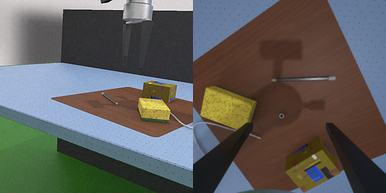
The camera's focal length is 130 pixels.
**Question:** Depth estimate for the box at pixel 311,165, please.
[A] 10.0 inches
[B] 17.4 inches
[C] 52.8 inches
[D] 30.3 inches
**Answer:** A

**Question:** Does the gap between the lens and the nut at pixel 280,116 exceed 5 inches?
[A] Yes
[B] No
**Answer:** A

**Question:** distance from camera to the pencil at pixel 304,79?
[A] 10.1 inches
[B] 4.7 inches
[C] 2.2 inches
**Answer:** A

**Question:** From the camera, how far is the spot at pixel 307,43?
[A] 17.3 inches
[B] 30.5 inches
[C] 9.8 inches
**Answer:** C

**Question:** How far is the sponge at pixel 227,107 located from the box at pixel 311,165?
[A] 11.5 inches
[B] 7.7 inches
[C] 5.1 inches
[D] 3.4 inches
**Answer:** B

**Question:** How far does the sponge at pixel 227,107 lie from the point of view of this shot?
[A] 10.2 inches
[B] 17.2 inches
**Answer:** A

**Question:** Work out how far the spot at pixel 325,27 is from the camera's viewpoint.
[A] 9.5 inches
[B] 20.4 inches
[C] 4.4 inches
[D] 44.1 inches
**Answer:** A

